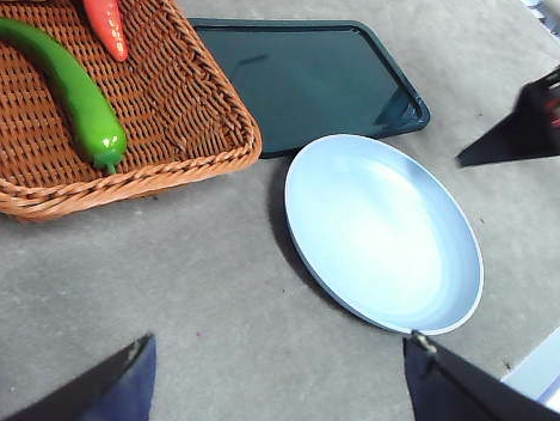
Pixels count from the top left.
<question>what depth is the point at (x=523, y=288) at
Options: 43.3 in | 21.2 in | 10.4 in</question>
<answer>21.2 in</answer>
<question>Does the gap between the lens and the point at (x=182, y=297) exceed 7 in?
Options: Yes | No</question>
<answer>Yes</answer>
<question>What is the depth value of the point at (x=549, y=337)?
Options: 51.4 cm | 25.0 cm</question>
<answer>51.4 cm</answer>
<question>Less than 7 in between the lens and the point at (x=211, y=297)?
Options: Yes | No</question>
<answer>No</answer>
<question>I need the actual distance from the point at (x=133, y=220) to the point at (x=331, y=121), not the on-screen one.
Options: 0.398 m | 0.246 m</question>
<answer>0.246 m</answer>
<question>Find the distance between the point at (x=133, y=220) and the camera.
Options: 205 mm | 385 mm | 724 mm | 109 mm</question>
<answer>385 mm</answer>
